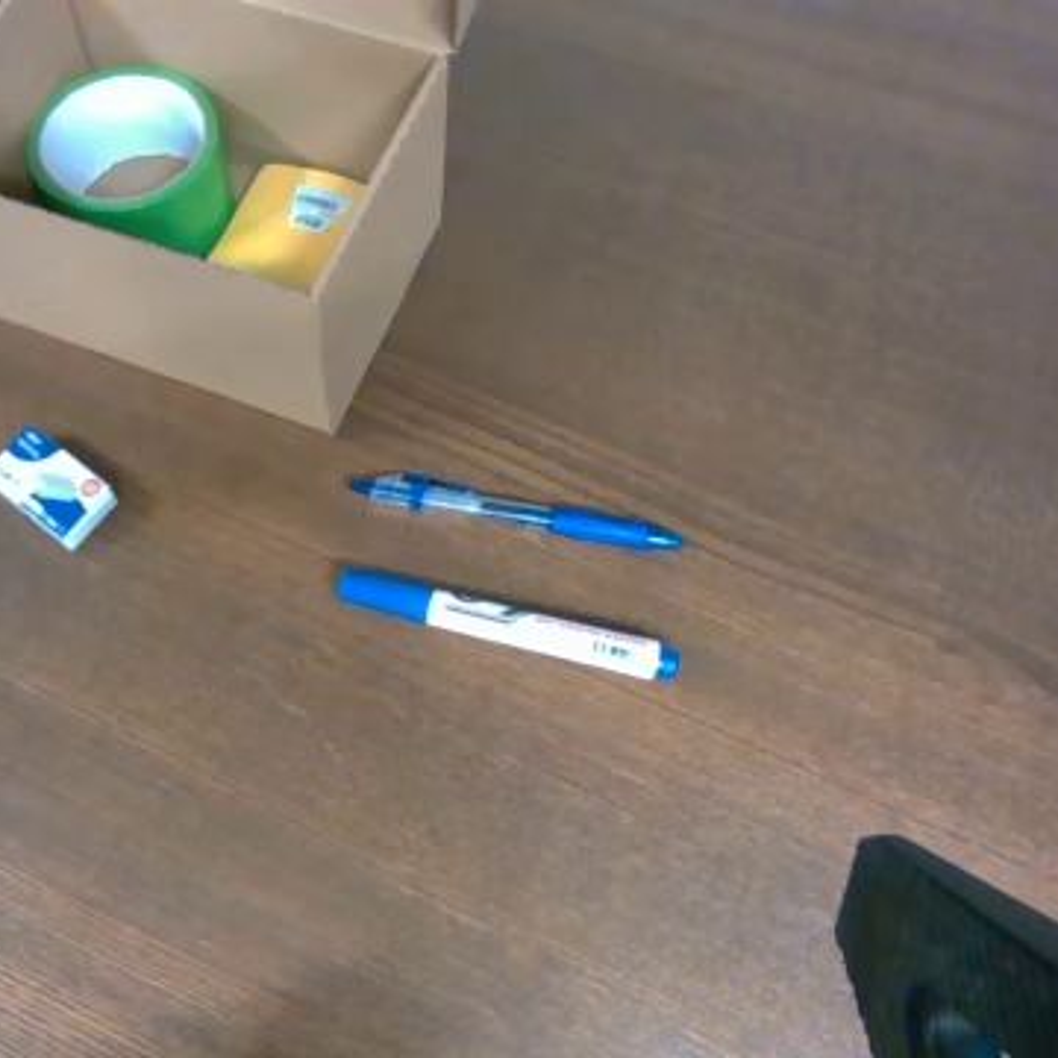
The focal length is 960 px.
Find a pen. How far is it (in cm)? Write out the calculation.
Position in the image: (618, 650)
Opposite edges: (340, 583), (679, 666)
Apparent span = √((679 - 340)² + (666 - 583)²) = 349 px
True span ≈ 14.0 cm
Depth = focal length × true span / apparent span = 960 × 14.0 / 349 = 38.5 cm
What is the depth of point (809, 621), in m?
0.395
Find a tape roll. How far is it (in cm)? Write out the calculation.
Position in the image: (136, 113)
Opposite edges: (39, 118), (227, 176)
Apparent span = √((227 - 39)² + (176 - 118)²) = 197 px
True span ≈ 9.4 cm
Depth = focal length × true span / apparent span = 960 × 9.4 / 197 = 45.8 cm
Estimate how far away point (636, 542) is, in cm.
40.3
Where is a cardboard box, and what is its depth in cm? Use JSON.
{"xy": [318, 72], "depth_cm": 43.1}
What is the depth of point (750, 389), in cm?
44.2
